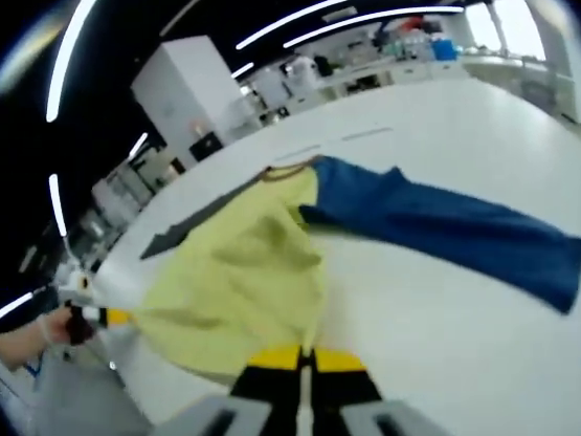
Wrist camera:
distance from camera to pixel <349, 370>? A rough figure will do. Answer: about 73 millimetres
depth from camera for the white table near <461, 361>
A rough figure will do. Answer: about 83 millimetres
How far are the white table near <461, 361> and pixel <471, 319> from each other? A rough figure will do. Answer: about 31 millimetres
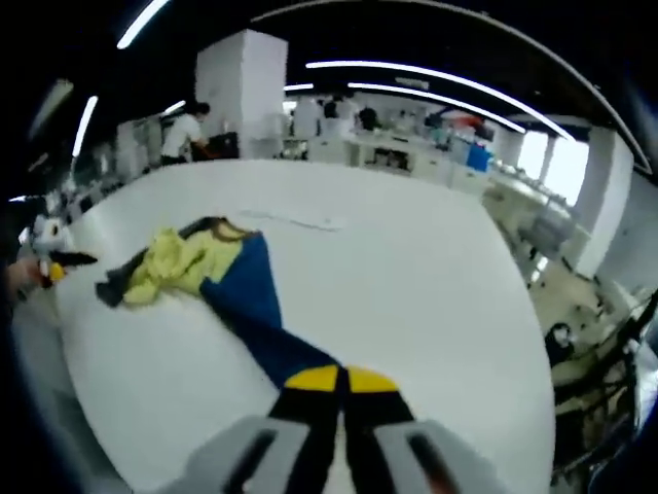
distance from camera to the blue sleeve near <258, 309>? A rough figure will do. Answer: about 273 millimetres
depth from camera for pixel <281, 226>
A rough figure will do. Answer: about 460 millimetres
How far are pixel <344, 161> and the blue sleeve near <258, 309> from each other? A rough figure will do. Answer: about 2425 millimetres
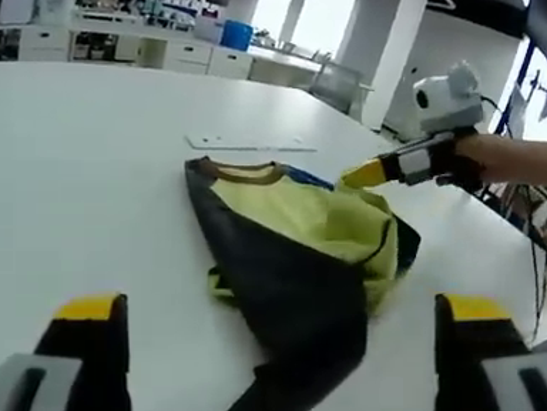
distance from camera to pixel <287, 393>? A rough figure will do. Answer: about 187 millimetres
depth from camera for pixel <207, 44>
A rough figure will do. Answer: about 2168 millimetres
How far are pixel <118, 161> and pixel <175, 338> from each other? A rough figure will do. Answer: about 275 millimetres
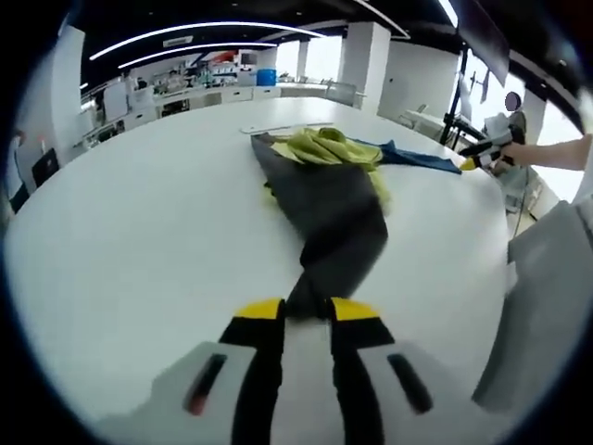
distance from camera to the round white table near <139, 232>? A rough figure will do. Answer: about 171 millimetres
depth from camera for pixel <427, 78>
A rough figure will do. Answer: about 3142 millimetres
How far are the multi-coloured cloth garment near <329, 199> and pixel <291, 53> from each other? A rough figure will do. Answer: about 7020 millimetres
